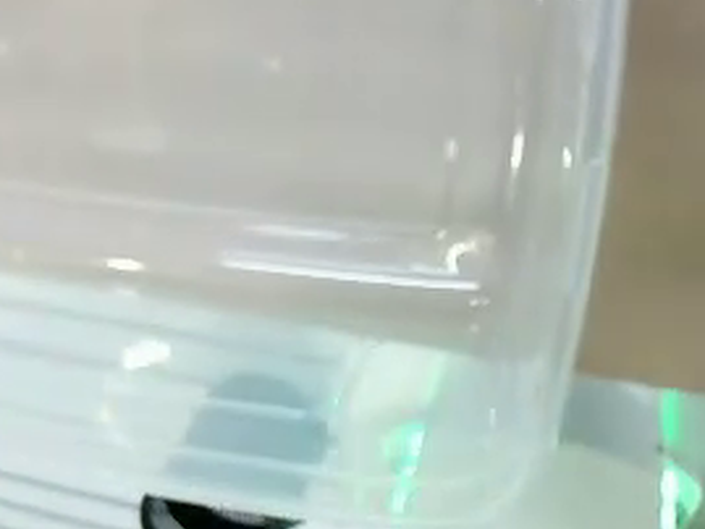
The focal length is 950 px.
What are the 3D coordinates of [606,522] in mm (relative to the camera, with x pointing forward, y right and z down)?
(415, 116, 119)

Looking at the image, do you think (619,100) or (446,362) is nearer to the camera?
(619,100)

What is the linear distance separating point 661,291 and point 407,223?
3.56 inches

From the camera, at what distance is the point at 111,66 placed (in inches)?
12.84

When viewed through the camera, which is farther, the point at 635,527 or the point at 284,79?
the point at 635,527

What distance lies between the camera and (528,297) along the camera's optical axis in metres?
0.321

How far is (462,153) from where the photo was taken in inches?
12.16

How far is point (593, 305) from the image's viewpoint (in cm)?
32.2

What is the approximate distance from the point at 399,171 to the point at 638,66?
8.6cm

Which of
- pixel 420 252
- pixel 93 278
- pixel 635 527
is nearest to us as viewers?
pixel 420 252

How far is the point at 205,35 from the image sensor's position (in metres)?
0.312

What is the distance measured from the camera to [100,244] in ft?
1.185

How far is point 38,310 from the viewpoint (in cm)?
38.6

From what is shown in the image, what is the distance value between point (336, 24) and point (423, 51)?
0.029 meters

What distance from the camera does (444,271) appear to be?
1.081 ft

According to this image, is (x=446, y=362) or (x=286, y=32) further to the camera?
(x=446, y=362)

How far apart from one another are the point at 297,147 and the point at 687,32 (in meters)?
0.134

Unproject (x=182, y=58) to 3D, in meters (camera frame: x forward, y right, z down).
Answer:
(0.318, -0.059, -0.070)

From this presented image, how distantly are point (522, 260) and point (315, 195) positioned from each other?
0.245 ft

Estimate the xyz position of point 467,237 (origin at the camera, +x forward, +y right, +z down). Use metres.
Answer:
(0.322, 0.039, -0.009)

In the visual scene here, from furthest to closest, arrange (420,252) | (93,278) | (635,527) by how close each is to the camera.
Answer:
(635,527), (93,278), (420,252)

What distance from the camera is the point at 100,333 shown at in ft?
1.260

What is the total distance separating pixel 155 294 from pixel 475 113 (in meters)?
0.145
